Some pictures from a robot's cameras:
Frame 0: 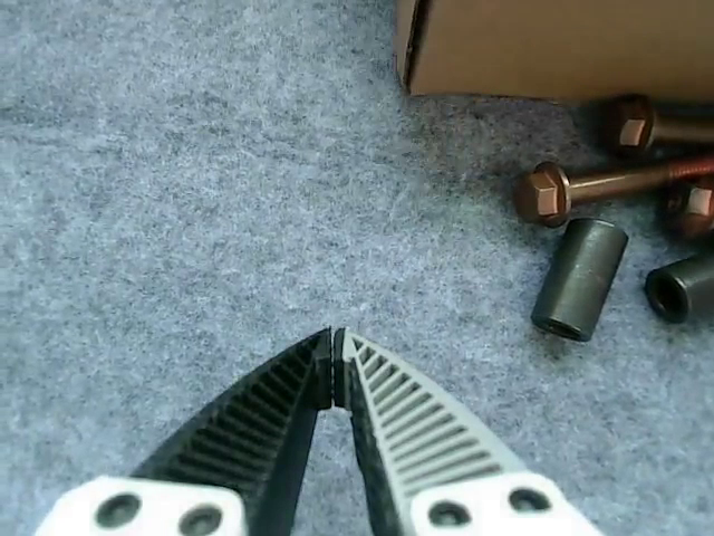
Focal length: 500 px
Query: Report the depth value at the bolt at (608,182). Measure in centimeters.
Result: 15.0 cm.
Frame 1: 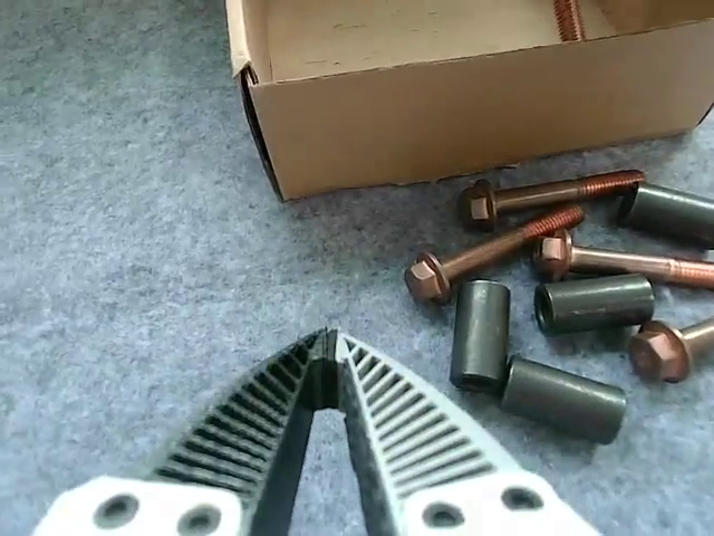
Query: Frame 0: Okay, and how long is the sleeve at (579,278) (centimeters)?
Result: 3.4 cm.
